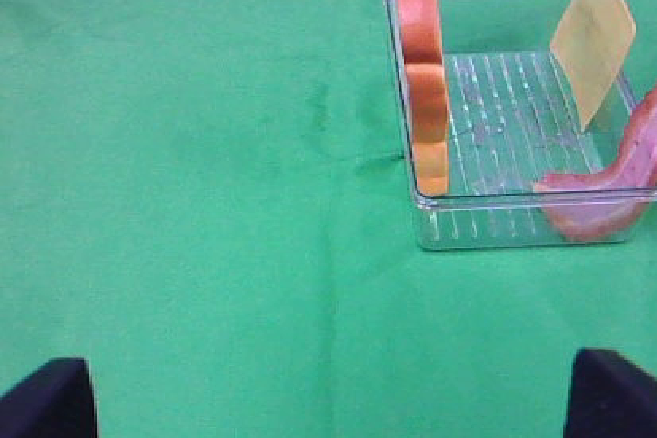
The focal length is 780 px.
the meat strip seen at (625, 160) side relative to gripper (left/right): Right
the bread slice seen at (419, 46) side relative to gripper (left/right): Right
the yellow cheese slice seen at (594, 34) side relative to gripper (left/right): Right
